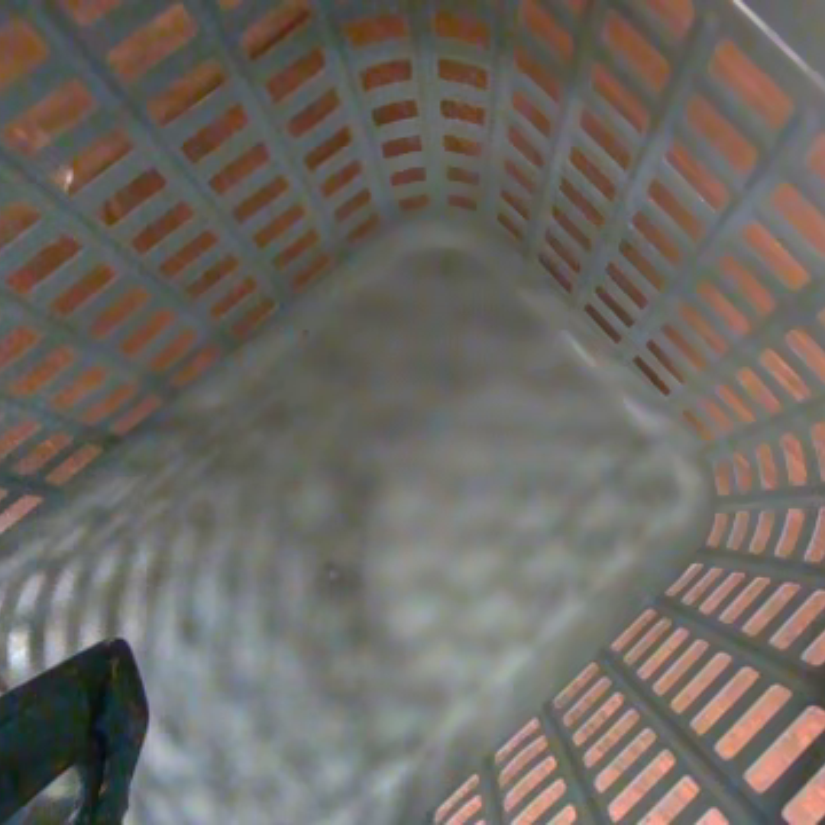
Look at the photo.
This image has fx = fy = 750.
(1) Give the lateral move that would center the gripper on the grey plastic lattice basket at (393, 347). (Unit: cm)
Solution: Left 6.5 cm
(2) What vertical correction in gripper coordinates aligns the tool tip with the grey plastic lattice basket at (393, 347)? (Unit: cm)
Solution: Down 6.9 cm
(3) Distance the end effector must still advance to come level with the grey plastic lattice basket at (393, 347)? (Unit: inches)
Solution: 11.7 in
